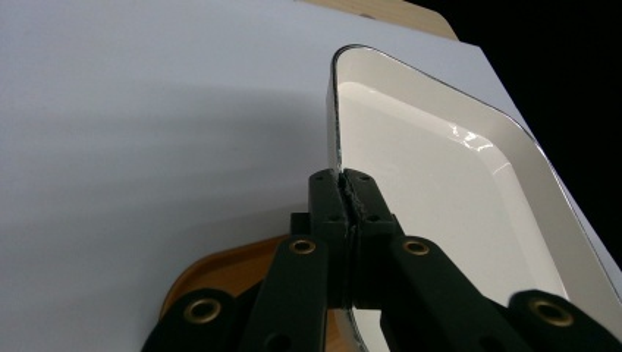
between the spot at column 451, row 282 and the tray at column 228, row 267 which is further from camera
tray at column 228, row 267
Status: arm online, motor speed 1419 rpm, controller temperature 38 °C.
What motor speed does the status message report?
1419 rpm
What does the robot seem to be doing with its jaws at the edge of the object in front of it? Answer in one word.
Grasping
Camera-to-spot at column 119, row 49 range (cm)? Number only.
20.6
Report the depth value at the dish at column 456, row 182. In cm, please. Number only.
20.9
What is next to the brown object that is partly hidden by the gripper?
A white tray with a dark rim is next to the brown object.
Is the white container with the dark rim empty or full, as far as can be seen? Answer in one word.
Empty
